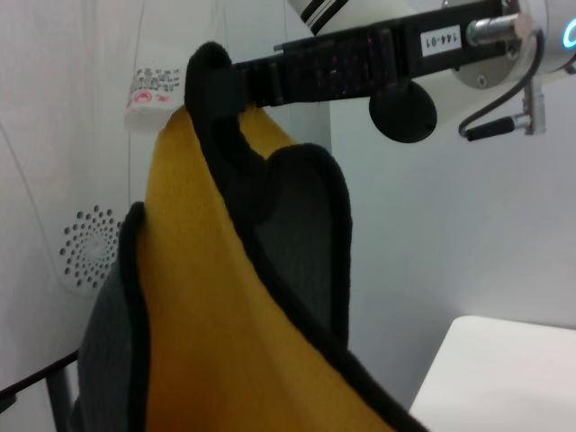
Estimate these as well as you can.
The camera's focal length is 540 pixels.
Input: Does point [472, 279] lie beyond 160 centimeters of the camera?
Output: no
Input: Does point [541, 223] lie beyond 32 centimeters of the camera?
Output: yes
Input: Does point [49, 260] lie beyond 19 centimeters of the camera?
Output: yes
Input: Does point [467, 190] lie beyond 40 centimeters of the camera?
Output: yes
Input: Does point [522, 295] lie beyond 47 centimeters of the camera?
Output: yes
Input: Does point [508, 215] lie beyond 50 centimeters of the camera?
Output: yes
